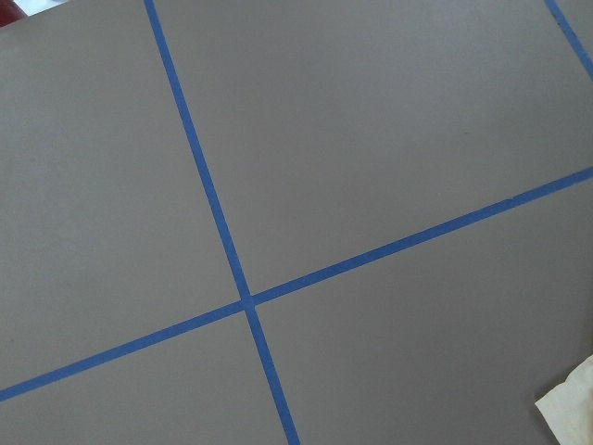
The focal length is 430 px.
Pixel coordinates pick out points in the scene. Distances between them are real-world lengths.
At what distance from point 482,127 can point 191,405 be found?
15.03 inches

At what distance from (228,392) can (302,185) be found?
0.672 feet

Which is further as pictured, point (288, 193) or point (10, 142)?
point (10, 142)

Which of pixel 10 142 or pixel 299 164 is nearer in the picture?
pixel 299 164

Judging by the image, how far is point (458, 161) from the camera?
0.419 metres

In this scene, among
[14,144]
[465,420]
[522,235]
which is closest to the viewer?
[465,420]

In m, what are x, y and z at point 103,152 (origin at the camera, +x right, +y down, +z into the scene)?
(-0.203, -0.076, 0.451)

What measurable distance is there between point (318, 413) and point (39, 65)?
0.472 metres

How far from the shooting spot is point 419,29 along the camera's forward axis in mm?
454

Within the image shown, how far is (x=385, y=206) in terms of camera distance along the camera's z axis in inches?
16.34

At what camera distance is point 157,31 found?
0.478 m

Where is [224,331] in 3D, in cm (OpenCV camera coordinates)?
(-6.7, 9.9, 40.0)

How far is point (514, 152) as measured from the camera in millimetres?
417

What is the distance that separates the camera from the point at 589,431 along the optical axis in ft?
1.162

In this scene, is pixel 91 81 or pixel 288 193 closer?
pixel 288 193

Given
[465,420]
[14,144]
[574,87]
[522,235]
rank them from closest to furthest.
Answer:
[465,420] → [522,235] → [574,87] → [14,144]

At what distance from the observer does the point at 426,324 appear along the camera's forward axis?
0.389m

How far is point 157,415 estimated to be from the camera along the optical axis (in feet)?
1.274

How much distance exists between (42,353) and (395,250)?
0.349m

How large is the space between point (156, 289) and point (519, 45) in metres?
0.440

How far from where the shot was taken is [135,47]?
475 mm

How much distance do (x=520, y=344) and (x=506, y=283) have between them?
2.13 inches

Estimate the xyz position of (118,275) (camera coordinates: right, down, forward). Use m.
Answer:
(-0.174, 0.050, 0.420)
